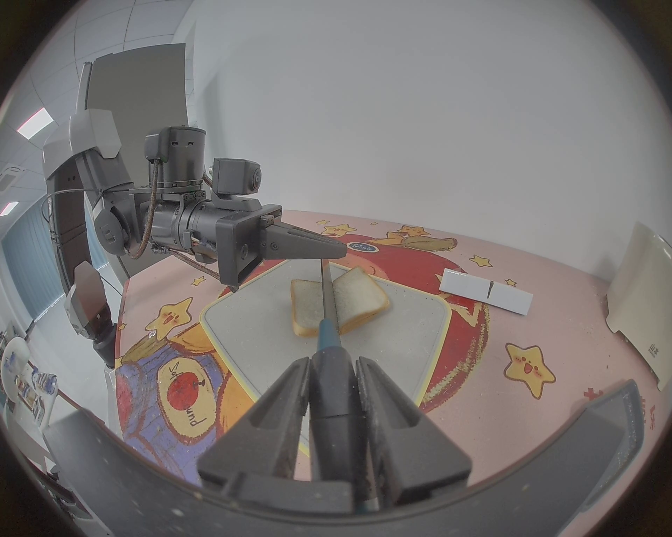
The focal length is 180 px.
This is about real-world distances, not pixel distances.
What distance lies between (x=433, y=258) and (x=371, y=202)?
250mm

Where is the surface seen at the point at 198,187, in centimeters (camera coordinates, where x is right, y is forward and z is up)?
(-13.3, 14.1, 7.9)

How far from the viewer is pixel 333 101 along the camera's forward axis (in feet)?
1.244

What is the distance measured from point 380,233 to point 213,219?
0.329 metres

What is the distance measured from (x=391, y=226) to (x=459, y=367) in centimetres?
35.2

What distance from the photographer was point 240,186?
0.128 metres

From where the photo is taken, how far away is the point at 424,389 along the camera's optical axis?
4.48 inches

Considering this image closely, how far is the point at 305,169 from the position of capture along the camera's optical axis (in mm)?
540

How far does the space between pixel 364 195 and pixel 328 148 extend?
0.175m

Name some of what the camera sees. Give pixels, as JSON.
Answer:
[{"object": "bread", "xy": [360, 297]}]

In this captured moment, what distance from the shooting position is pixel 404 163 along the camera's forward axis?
36.4 centimetres

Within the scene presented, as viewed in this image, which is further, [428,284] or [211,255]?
[428,284]

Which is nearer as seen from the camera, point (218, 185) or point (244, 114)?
point (218, 185)

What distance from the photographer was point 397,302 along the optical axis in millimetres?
201

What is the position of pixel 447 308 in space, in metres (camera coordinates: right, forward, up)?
(0.125, 0.180, -0.045)

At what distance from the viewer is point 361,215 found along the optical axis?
49.8cm

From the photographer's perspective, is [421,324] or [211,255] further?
[421,324]

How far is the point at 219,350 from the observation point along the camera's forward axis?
159mm
